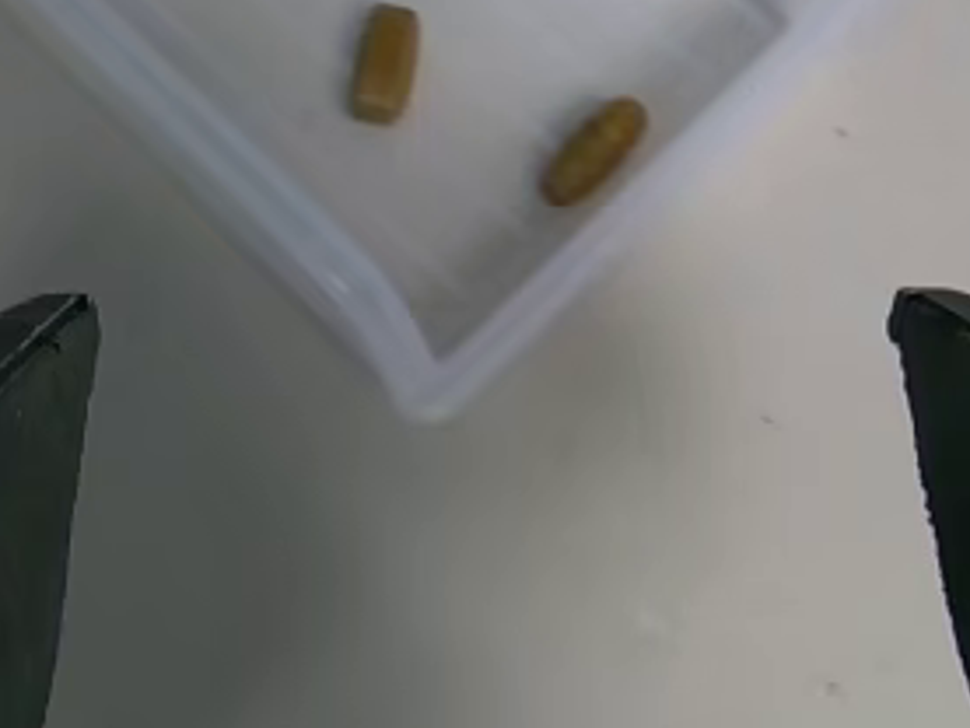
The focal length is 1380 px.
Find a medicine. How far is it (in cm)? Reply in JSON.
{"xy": [607, 138], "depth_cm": 20.0}
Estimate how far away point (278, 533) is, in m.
0.18
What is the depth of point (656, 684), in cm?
17.7
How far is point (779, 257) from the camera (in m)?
0.20
